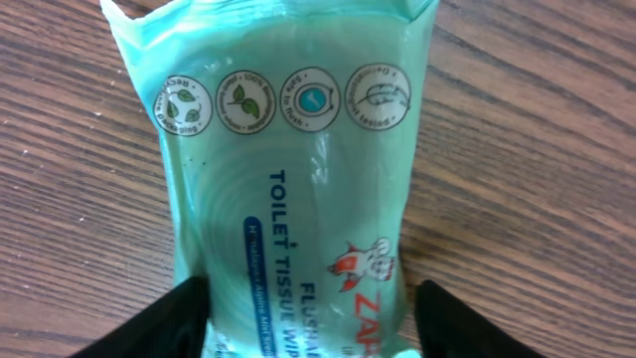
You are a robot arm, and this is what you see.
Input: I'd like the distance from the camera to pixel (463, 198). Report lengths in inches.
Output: 4.0
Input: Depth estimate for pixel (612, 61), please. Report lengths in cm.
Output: 9.0
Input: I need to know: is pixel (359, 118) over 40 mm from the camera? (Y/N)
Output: Y
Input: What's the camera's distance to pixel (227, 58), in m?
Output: 0.076
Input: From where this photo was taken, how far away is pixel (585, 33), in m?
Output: 0.088
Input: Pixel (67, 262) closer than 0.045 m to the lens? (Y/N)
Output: N
